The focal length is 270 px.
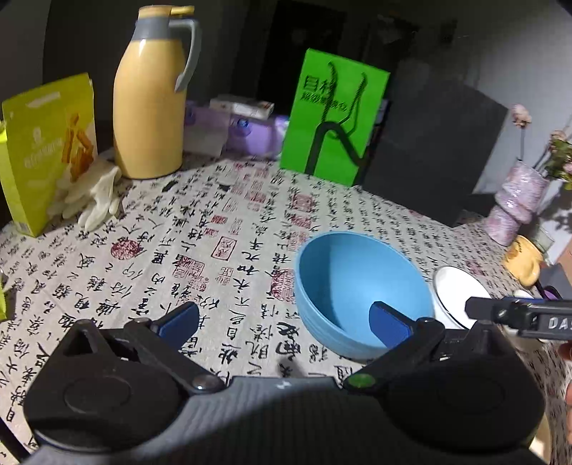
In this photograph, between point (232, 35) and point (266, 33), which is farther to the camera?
point (266, 33)

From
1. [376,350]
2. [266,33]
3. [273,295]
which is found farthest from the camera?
[266,33]

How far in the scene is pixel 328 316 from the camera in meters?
0.298

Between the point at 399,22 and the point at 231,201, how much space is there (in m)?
3.209

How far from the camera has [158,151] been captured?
42.2 centimetres

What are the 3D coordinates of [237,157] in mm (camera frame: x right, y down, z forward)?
(-107, -184, 588)

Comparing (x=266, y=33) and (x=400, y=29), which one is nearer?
(x=400, y=29)

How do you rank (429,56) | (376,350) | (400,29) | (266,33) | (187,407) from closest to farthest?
(187,407) < (376,350) < (429,56) < (400,29) < (266,33)

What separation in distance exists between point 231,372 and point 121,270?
0.177 m

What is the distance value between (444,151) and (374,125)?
16.9 cm

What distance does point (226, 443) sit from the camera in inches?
1.54

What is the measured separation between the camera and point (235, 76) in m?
3.105

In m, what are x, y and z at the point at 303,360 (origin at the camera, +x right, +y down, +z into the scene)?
(0.018, 0.122, 0.247)

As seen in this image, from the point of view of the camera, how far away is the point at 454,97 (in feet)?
1.401

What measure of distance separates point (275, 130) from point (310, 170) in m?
0.122

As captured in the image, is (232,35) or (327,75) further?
(232,35)

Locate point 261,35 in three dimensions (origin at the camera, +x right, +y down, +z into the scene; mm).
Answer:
(-361, -3193, 3309)

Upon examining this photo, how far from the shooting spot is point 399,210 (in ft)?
1.856

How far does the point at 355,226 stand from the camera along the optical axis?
46.6 centimetres

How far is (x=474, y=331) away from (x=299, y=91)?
0.537 meters

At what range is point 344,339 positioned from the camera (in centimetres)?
20.0

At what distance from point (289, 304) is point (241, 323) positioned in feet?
0.204

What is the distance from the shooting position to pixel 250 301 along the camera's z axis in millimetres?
292
